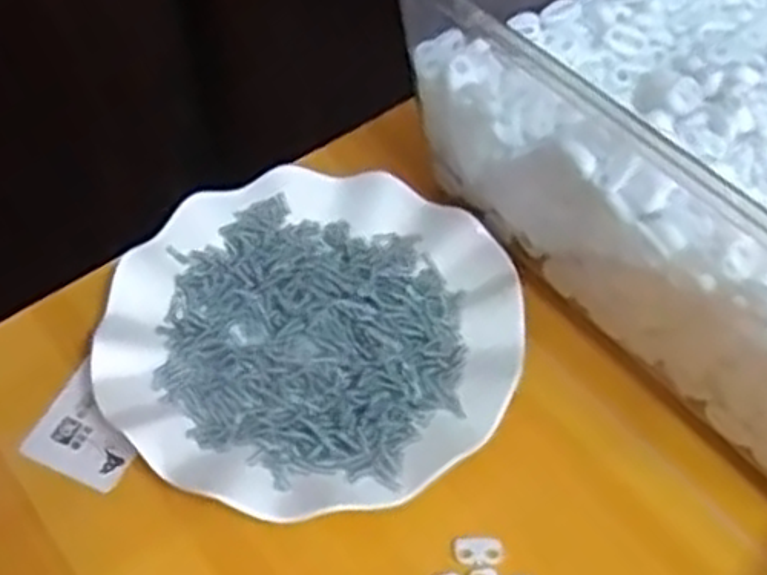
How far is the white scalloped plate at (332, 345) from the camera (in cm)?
45.2
